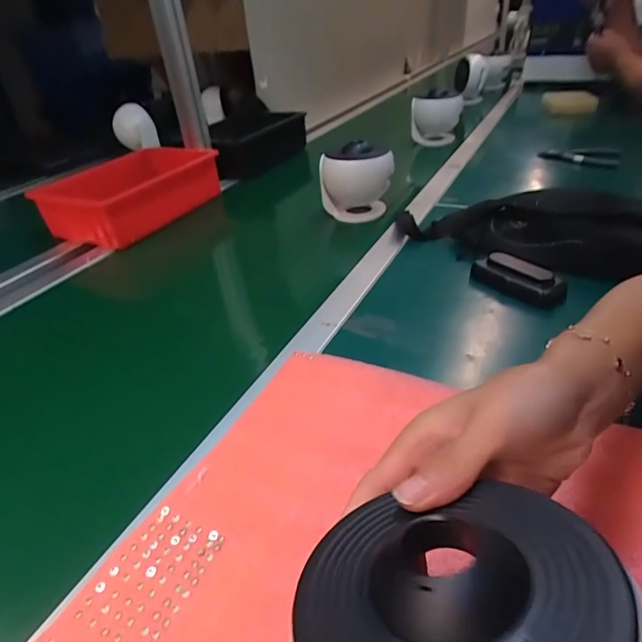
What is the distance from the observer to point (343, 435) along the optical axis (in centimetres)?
37.5

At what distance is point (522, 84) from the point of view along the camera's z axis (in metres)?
1.23

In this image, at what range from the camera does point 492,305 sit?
0.52 meters

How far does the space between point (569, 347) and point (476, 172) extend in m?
0.68

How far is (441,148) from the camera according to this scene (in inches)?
41.78

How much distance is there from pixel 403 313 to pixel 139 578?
1.159 feet

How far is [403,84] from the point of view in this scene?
143.8cm

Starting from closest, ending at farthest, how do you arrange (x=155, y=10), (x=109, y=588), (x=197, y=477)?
1. (x=109, y=588)
2. (x=197, y=477)
3. (x=155, y=10)

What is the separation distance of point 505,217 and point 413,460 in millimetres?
484

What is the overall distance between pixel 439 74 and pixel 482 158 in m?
1.01

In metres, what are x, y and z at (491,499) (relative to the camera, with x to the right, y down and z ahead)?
(0.067, 0.070, 0.177)

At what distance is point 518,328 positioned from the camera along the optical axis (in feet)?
1.59

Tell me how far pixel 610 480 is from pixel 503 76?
129.4 centimetres

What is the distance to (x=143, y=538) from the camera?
0.31 meters

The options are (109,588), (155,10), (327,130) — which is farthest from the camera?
(327,130)

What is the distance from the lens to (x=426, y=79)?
1.52m

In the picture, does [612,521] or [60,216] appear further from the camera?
[60,216]

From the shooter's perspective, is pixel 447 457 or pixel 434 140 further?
pixel 434 140

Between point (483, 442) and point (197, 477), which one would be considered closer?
point (483, 442)

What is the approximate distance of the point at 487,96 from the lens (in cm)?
130.2

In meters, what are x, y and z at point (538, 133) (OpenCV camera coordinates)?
(0.500, -0.432, 1.040)

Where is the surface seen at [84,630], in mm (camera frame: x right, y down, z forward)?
(-140, 183, 266)

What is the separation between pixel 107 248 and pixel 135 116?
26.58 inches
